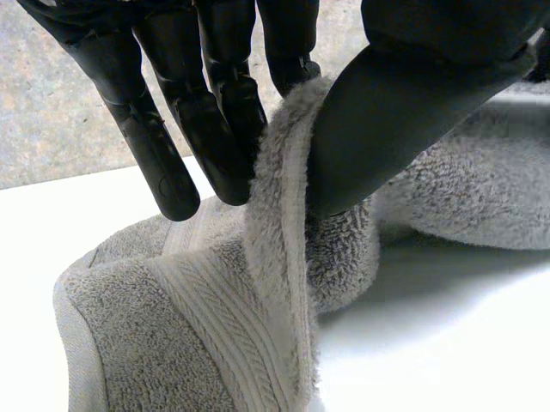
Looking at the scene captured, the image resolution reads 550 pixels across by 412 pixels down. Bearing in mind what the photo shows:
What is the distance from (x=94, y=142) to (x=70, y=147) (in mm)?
41

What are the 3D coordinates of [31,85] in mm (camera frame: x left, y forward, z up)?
(416, 569, 211)

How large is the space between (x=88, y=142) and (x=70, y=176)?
73 millimetres

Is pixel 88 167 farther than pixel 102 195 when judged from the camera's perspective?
Yes

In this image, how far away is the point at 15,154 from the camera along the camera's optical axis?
1.936ft

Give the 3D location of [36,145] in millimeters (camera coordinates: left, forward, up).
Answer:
(428, 598, 114)

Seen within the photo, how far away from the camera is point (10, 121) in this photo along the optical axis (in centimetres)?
57.3

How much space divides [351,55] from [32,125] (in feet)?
2.20

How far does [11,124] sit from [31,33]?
0.508ft

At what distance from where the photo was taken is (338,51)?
0.77 metres

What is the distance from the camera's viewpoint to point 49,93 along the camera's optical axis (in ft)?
1.91

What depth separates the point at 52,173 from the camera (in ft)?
2.04

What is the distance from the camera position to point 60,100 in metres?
0.59

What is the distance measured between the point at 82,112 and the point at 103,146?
69mm

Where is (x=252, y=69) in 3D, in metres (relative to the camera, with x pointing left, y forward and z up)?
(0.050, 0.705, 0.292)

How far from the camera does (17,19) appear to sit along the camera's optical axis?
0.54 meters

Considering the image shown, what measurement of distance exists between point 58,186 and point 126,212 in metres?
0.20

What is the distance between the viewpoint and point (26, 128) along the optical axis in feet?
1.92

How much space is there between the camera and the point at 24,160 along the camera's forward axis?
598 mm
